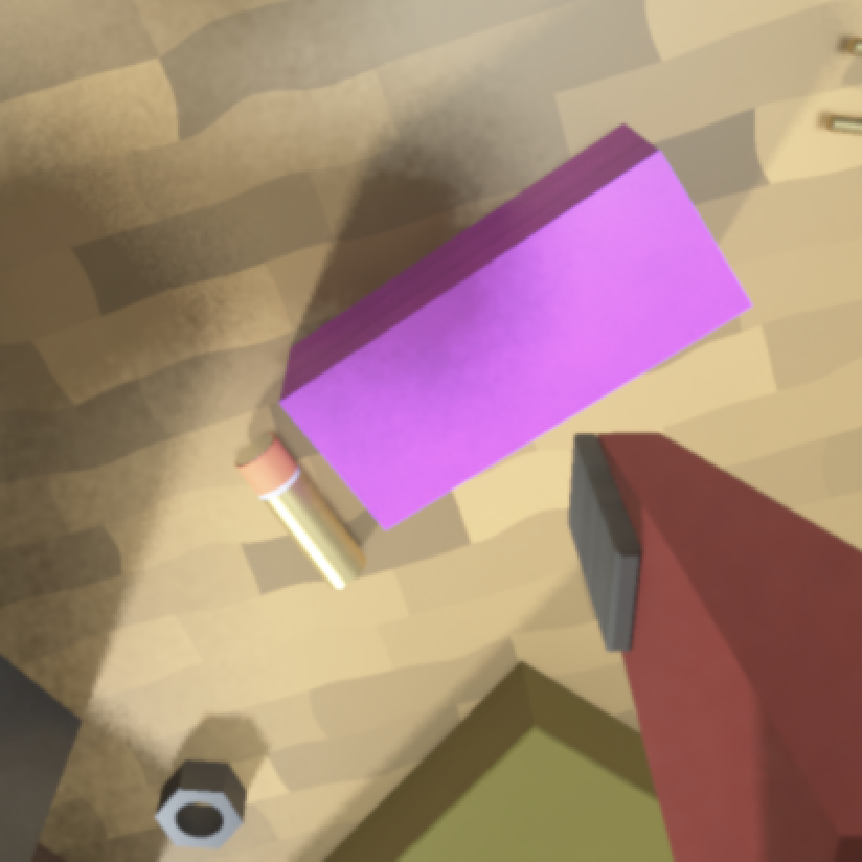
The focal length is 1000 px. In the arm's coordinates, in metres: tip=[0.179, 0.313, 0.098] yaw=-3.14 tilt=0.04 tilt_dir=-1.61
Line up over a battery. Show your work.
Battery: at (302, 511)
Spot straight below the gripper: (250, 160)
Offset right in the image ≈ 0.010 m
Offset up in the image ≈ -0.100 m
Image right, in the arm's axes = (cos(yaw), sin(yaw)) = (cos(-3.14), sin(-3.14)) = (-1.000, -0.002)
Image up, in the arm's axes = (-sin(yaw), cos(yaw)) = (0.002, -1.000)
Move = offset right · image right + offset up · image up = 0.010 · (-1.000, -0.002) + (-0.100) · (0.002, -1.000) = (-0.010, 0.100) m
Goal = tip + move = (0.179, 0.313) + (-0.010, 0.100) = (0.169, 0.413) m
Distance to move = √((-0.010)² + 0.100²) = 0.100 m
Already lined up (within 0.02 m)? 0.100 ≥ 0.02, so no
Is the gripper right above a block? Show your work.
Block: at (511, 327)
Spot straight below the gripper: (250, 160)
Offset right in the image ≈ 0.066 m
Offset up in the image ≈ -0.035 m
Image right, in the arm's axes = (cos(yaw), sin(yaw)) = (cos(-3.14), sin(-3.14)) = (-1.000, -0.002)
Image up, in the arm's axes = (-sin(yaw), cos(yaw)) = (0.002, -1.000)
Move = offset right · image right + offset up · image up = 0.066 · (-1.000, -0.002) + (-0.035) · (0.002, -1.000) = (-0.066, 0.035) m
Goal = tip + move = (0.179, 0.313) + (-0.066, 0.035) = (0.113, 0.348) m
Distance to move = √((-0.066)² + 0.035²) = 0.075 m
Lined up (within 0.02 m)? 0.075 ≥ 0.02, so no
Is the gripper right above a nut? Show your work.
Nut: at (195, 817)
Spot straight below the gripper: (250, 160)
Offset right in the image ≈ -0.033 m
Offset up in the image ≈ -0.228 m
Image right, in the arm's axes = (cos(yaw), sin(yaw)) = (cos(-3.14), sin(-3.14)) = (-1.000, -0.002)
Image up, in the arm's axes = (-sin(yaw), cos(yaw)) = (0.002, -1.000)
Move = offset right · image right + offset up · image up = -0.033 · (-1.000, -0.002) + (-0.228) · (0.002, -1.000) = (0.033, 0.228) m
Goal = tip + move = (0.179, 0.313) + (0.033, 0.228) = (0.212, 0.541) m
Distance to move = √(0.033² + 0.228²) = 0.230 m
Lined up (within 0.02 m)? 0.230 ≥ 0.02, so no
